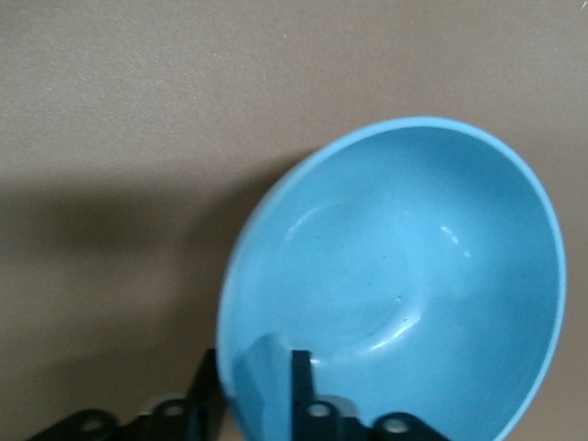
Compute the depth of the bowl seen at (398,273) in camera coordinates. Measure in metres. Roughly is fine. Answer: In camera coordinates, the bowl seen at (398,273) has a depth of 0.18 meters.
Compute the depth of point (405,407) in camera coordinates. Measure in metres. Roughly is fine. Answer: In camera coordinates, point (405,407) has a depth of 0.18 meters.
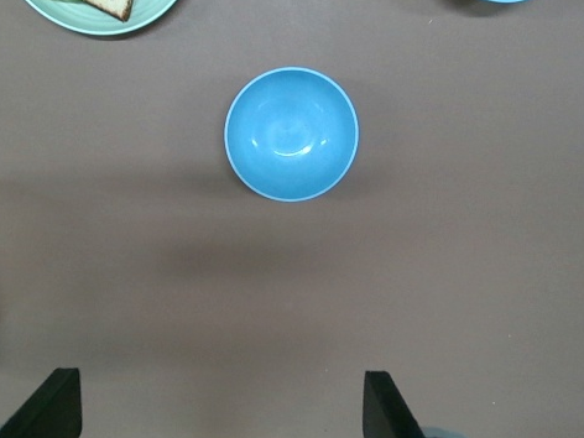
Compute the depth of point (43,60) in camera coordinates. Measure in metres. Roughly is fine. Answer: In camera coordinates, point (43,60) has a depth of 0.48 meters.
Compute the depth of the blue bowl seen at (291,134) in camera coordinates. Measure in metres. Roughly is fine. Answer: In camera coordinates, the blue bowl seen at (291,134) has a depth of 0.51 meters.
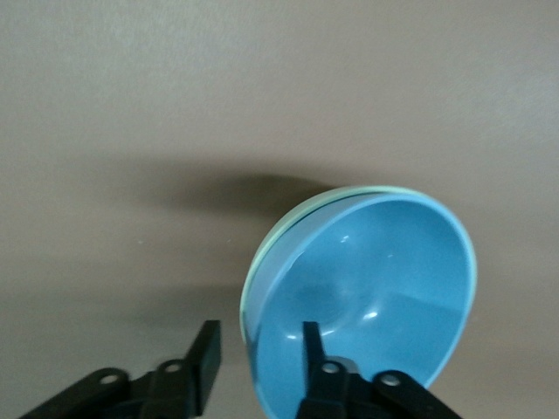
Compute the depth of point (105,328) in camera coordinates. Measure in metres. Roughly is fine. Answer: In camera coordinates, point (105,328) has a depth of 0.22 meters.
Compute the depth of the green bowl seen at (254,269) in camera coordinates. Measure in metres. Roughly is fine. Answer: In camera coordinates, the green bowl seen at (254,269) has a depth of 0.17 meters.
